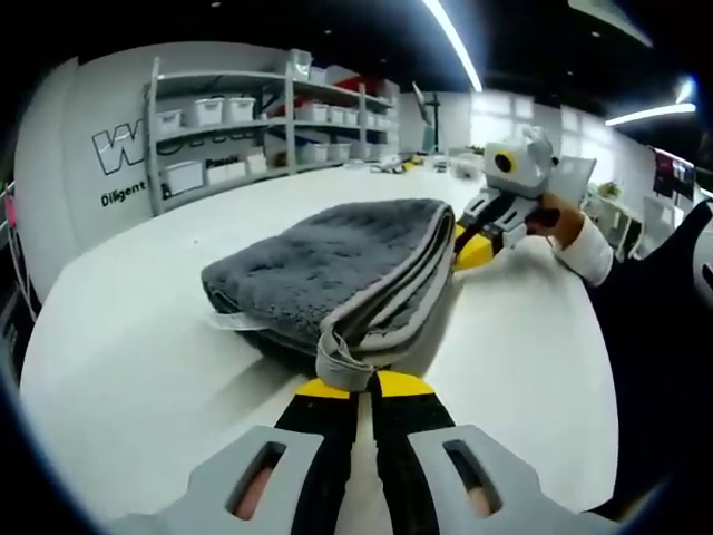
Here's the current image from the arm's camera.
Prompt: What's the distance from my viewpoint to the spot at column 345, row 129? Measure in metres. Format: JSON
Response: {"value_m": 3.51}

Prompt: Between the spot at column 380, row 138 and the spot at column 536, row 174, which is further from where the shot was taken? Format: JSON
Response: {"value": "spot at column 380, row 138"}

Prompt: Which one is more distant from the lens: the spot at column 324, row 151 or the spot at column 449, row 90? Format: JSON
Response: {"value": "spot at column 449, row 90"}

Prompt: Give the 3D distance separating the spot at column 324, row 151 and the spot at column 449, row 90. Measure in metres. Format: JSON
Response: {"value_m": 3.99}

